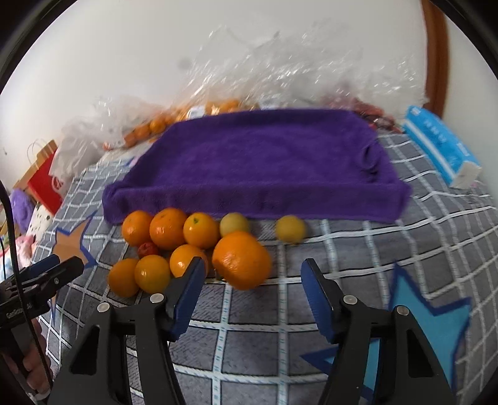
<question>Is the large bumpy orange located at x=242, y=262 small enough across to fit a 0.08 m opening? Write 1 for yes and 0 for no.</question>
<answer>1</answer>
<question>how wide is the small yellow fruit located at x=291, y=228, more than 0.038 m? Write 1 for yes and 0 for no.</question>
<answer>0</answer>
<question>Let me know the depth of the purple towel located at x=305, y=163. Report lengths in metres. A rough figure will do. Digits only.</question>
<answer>0.23</answer>
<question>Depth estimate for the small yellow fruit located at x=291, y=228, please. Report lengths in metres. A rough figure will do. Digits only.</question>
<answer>0.16</answer>
